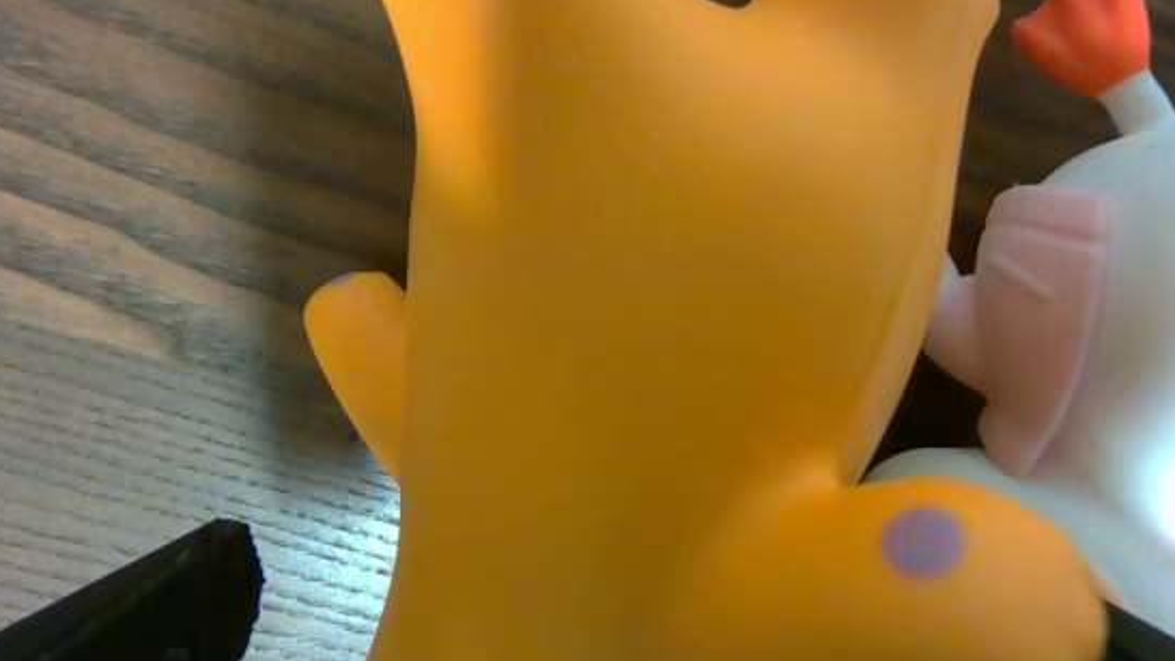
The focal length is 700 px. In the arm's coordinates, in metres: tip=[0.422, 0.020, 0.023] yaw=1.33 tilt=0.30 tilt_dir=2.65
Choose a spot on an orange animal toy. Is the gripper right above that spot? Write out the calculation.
Orange animal toy: pixel (618, 388)
Where the gripper would land: (570, 561)
Error right in the image ≈ 0.003 m
Error up in the image ≈ 0.030 m
Image right, in the arm's axes = (cos(yaw), sin(yaw)) = (cos(1.33), sin(1.33)) = (0.238, 0.971)
Image up, in the arm's axes = (-sin(yaw), cos(yaw)) = (-0.971, 0.238)
Move = error right · image right + error up · image up = 0.003 · (0.238, 0.971) + 0.030 · (-0.971, 0.238) = (-0.028, 0.010) m
Goal = tip + move = (0.422, 0.020) + (-0.028, 0.010) = (0.394, 0.030) m
Distance to move = √((-0.028)² + 0.010²) = 0.030 m
Lined up (within 0.02 m)? 0.030 ≥ 0.02, so no
